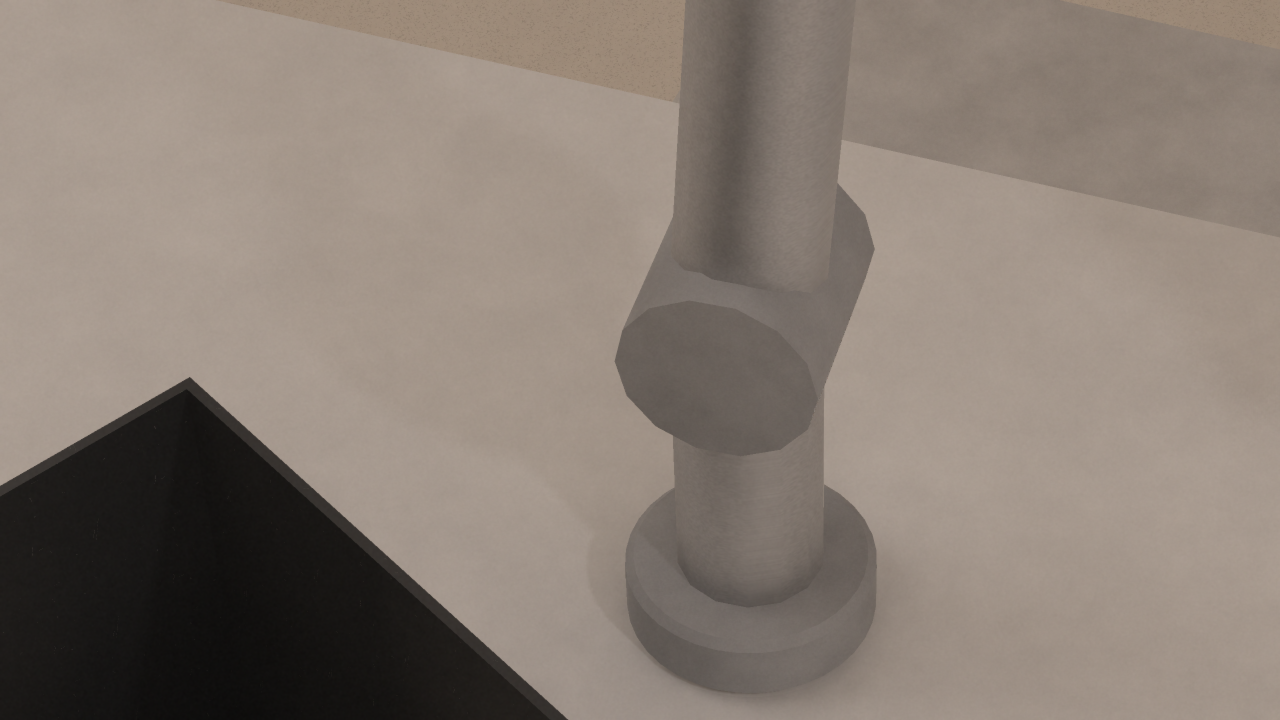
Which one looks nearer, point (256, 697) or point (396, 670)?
point (396, 670)

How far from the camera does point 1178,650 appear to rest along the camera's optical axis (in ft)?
5.20

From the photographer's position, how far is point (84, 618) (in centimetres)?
144.2

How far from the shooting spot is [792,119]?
4.478 feet

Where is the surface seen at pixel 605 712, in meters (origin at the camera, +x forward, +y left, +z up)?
(1.569, 0.015, -0.158)

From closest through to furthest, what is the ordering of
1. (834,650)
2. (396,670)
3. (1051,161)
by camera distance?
(396,670) < (834,650) < (1051,161)

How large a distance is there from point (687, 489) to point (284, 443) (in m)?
0.26

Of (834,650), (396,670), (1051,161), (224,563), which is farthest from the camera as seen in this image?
(1051,161)

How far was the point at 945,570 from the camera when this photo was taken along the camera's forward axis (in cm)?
162.4

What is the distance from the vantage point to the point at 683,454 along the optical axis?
4.990ft

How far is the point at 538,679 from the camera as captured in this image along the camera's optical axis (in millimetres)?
1585

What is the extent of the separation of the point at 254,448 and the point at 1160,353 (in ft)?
1.75

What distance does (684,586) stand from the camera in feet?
5.17

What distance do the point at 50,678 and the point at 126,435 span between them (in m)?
0.12

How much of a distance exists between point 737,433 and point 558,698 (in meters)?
0.18

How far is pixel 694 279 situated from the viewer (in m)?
1.43

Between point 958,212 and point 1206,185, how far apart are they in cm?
42.7

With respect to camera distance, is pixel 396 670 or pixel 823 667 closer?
pixel 396 670

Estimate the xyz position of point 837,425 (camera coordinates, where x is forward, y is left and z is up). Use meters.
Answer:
(1.694, -0.095, -0.032)

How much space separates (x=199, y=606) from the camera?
1488mm

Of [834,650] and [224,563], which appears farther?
[834,650]

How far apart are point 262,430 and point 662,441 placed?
0.20m

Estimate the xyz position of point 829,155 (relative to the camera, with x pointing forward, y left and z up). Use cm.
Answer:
(139.5, -7.5, 8.1)
